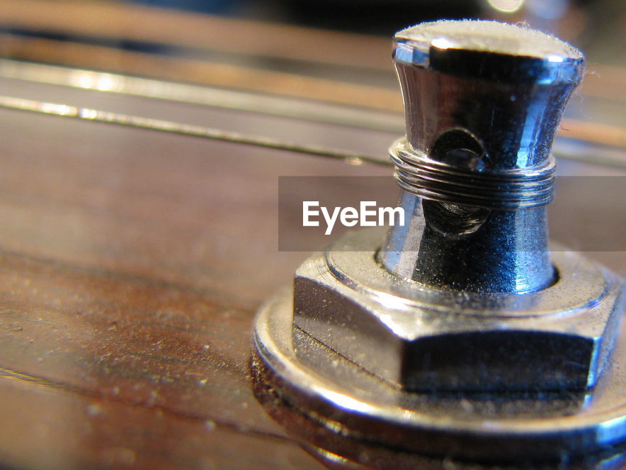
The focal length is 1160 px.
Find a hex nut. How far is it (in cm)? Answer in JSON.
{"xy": [462, 327], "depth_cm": 3.9}
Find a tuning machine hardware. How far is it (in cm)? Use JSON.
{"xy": [468, 278], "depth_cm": 4.2}
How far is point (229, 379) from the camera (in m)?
0.041
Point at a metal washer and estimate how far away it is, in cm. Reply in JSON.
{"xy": [464, 413], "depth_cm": 3.8}
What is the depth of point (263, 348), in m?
0.041
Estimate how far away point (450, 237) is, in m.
0.042
